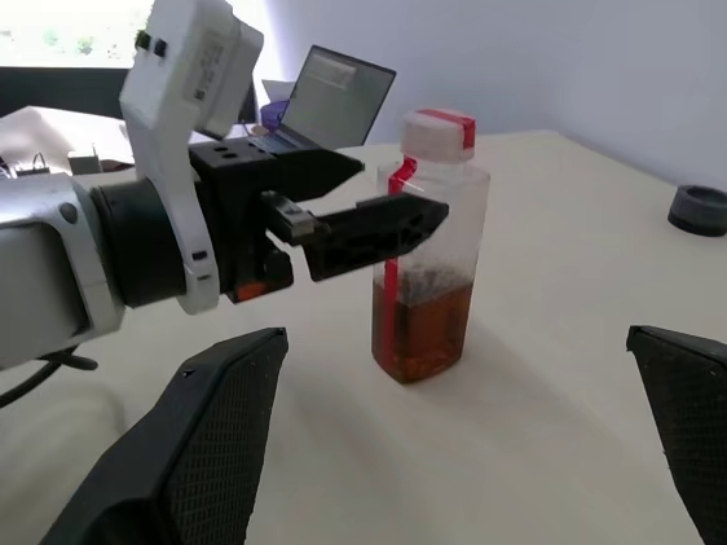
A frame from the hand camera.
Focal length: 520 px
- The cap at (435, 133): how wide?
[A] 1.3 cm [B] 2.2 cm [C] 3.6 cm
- [C] 3.6 cm
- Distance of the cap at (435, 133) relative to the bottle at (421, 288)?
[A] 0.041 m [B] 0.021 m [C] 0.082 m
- [C] 0.082 m
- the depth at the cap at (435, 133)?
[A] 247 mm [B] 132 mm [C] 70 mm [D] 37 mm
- [A] 247 mm
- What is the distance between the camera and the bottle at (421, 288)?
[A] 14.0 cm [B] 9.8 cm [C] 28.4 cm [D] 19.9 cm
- [C] 28.4 cm
